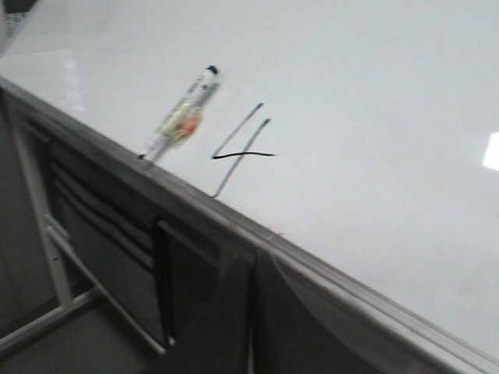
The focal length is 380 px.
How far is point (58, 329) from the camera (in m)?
1.32
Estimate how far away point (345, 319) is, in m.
0.28
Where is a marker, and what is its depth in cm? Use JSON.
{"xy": [179, 125], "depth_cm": 42.4}
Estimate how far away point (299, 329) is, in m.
0.07
